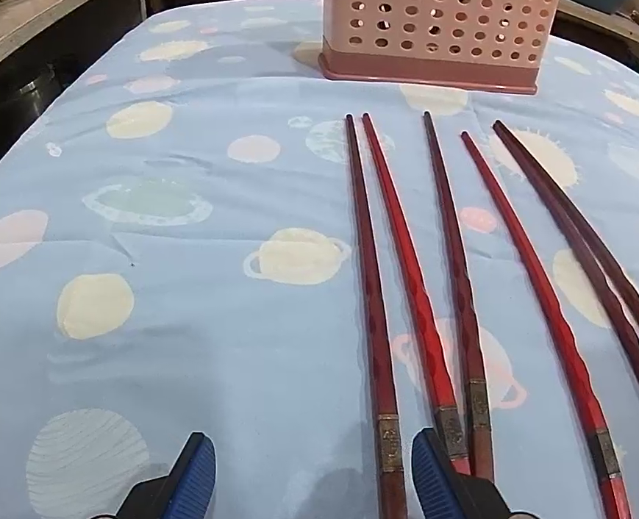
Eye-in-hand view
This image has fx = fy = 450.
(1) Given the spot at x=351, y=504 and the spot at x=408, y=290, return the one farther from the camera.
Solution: the spot at x=408, y=290
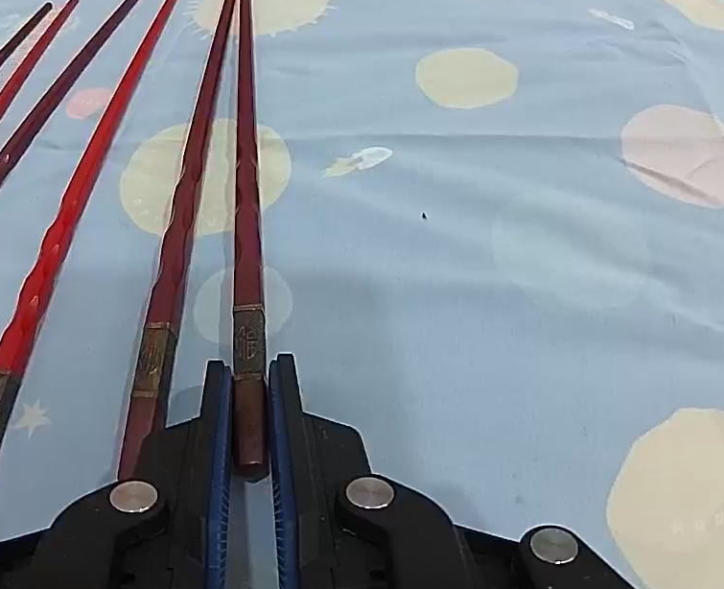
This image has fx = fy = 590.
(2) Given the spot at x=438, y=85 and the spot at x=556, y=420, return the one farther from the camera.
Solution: the spot at x=438, y=85
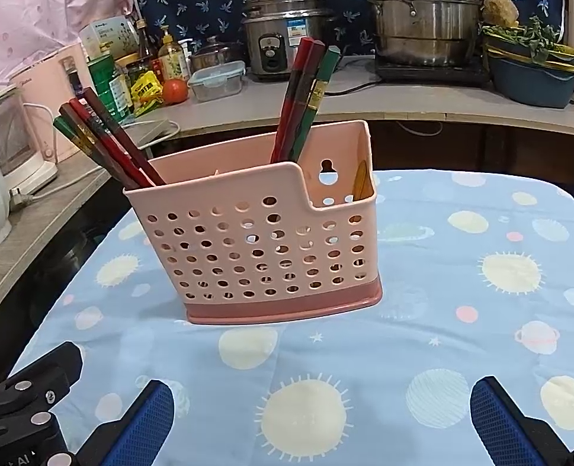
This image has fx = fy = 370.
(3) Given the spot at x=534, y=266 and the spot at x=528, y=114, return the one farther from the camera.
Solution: the spot at x=528, y=114
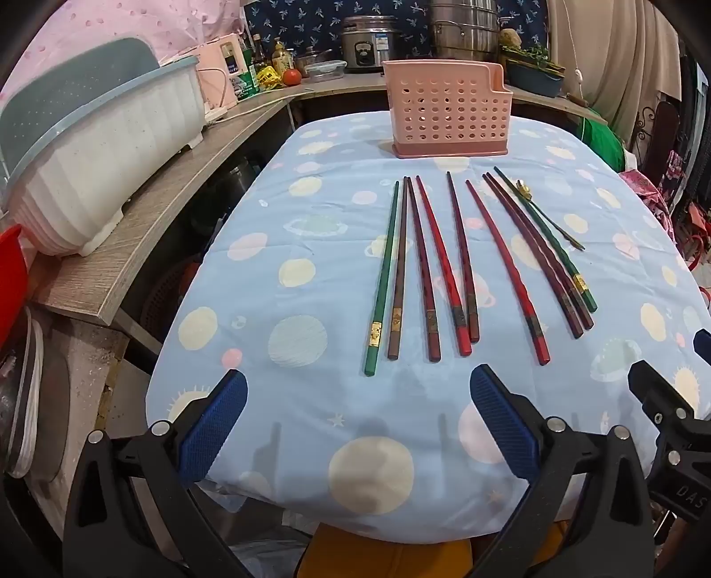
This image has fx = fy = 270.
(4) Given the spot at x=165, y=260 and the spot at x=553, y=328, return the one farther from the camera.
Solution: the spot at x=165, y=260
